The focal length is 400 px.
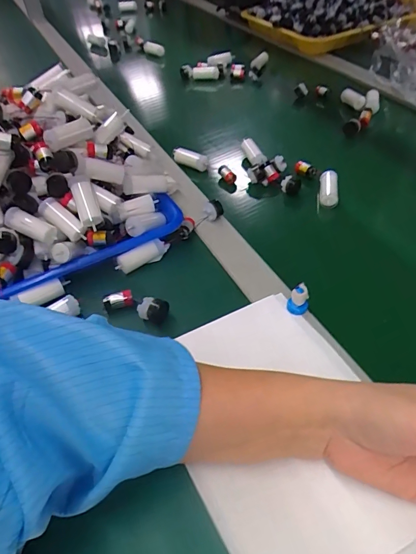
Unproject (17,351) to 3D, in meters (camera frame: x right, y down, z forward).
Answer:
(-0.117, 0.046, 0.248)

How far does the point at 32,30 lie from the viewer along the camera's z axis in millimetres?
944

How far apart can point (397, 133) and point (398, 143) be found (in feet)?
0.060

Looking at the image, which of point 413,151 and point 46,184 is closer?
point 46,184

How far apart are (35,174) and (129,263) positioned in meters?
0.126

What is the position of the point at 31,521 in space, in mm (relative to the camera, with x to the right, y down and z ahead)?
(-91, 126, 208)

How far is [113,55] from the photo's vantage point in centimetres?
88.7

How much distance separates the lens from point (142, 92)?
1011 millimetres

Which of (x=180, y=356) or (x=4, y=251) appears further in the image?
(x=4, y=251)

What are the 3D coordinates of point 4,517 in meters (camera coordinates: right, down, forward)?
(-0.100, 0.119, 0.200)

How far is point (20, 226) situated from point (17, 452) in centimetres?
24.0

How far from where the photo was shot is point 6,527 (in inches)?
7.91

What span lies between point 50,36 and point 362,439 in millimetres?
1020

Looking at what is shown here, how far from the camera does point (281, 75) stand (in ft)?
3.153

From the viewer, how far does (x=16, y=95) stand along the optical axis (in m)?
0.429

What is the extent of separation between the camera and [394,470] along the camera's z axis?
0.819 ft

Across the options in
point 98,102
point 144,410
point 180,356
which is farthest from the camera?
point 98,102

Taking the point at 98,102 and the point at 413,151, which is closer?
the point at 98,102

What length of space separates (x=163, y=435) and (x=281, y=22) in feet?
2.986

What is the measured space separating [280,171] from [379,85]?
12.00 inches

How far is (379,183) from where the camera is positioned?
776 mm

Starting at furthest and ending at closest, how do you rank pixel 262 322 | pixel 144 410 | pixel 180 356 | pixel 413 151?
pixel 413 151 > pixel 262 322 > pixel 180 356 > pixel 144 410

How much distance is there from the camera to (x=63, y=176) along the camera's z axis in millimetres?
398
